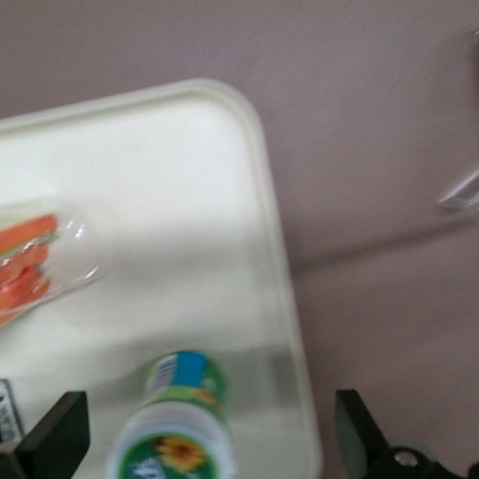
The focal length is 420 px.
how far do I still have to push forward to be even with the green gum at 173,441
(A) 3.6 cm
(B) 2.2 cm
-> B
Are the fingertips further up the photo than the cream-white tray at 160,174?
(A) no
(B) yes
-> A
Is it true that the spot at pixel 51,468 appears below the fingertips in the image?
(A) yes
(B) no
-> A
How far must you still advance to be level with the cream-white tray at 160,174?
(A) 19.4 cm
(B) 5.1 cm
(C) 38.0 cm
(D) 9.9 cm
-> D
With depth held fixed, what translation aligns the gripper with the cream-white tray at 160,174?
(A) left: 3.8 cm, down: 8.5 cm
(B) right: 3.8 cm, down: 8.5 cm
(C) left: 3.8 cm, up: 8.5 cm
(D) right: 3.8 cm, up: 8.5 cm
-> C
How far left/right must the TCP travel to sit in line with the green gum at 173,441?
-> Left: 2.0 cm
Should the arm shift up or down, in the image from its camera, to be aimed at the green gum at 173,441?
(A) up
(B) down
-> B
